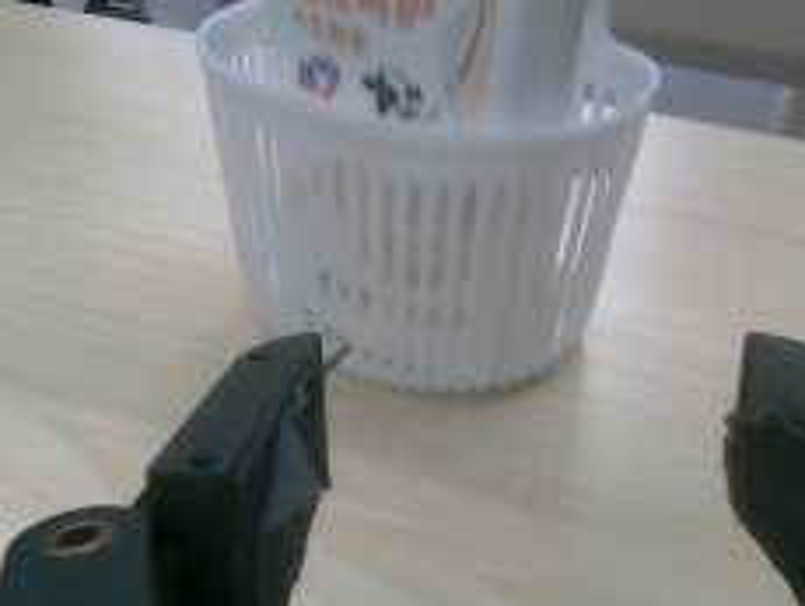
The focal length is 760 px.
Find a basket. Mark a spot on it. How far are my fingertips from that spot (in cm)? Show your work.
Where the fingertips would meet: pixel (521, 380), depth ≈ 11.2 cm
Basket: pixel (439, 246), depth ≈ 23.0 cm
Forward = object depth − fingertip depth = 23.0 − 11.2 = 11.8 cm
Right of the fingertips ≈ -1.5 cm
Down from the fingertips ≈ -3.3 cm
Total distance = √(forward² + right² + down²) = √(11.8² + (-1.5)² + (-3.3)²) = 12.3 cm
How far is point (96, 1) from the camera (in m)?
2.313
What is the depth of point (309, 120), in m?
0.212
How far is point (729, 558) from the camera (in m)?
0.214
